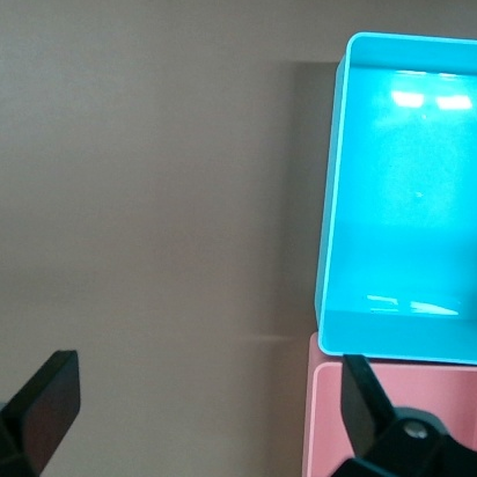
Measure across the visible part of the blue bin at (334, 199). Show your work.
Actual size ≈ 32.2 cm
Opposite edges: (442, 361), (472, 40)
Size in pixels = sqrt((472 - 442)^2 + (361 - 40)^2) = 322 px
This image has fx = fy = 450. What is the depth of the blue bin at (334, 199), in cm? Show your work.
Distance = focal length * actual size / size in pixels = 450 * 32.2 / 322 = 45.0 cm
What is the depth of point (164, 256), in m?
0.552
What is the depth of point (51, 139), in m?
0.536
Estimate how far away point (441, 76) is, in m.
0.523
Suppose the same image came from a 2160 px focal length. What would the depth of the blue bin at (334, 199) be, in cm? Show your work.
Distance = focal length * actual size / size in pixels = 2160 * 32.2 / 322 = 216.0 cm
